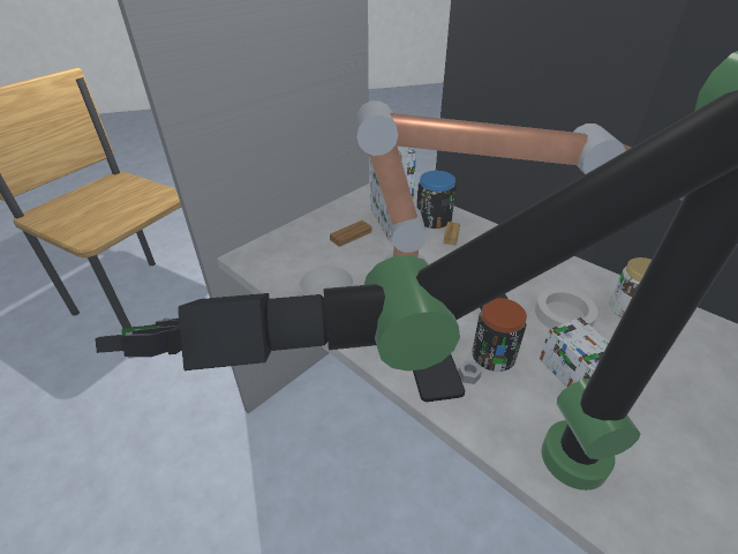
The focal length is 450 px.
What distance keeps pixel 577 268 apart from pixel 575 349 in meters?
0.333

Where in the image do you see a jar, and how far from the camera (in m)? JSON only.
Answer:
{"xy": [499, 335], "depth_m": 0.690}

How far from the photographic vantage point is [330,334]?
1.142 feet

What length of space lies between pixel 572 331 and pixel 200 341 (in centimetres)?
59.6

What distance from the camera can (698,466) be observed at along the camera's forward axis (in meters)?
0.615

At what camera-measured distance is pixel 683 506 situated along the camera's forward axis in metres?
0.575

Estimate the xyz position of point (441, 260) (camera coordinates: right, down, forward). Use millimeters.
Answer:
(59, -14, 364)

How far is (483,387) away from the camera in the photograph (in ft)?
2.371

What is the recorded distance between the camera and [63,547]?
114.4 centimetres

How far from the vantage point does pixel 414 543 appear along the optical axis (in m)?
1.145

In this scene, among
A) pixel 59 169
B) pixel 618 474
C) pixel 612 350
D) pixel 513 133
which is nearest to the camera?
pixel 612 350

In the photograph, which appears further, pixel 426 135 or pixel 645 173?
pixel 426 135

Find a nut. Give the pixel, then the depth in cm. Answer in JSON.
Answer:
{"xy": [469, 376], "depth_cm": 71.8}

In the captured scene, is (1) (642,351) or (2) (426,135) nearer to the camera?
(1) (642,351)

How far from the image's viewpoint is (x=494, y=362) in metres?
0.728

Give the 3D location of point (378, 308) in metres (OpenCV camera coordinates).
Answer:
(0.008, 0.025, 0.351)

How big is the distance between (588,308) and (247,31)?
860mm

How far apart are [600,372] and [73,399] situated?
1627 mm

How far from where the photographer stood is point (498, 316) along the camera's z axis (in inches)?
27.39
